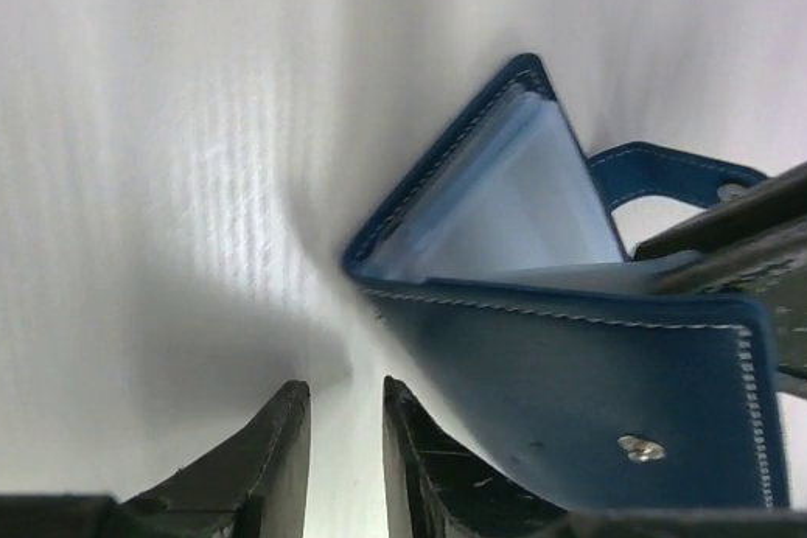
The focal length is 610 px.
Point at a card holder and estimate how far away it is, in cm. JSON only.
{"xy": [608, 394], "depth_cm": 10.9}
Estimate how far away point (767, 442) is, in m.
0.095
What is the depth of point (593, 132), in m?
0.178
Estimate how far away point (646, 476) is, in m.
0.117
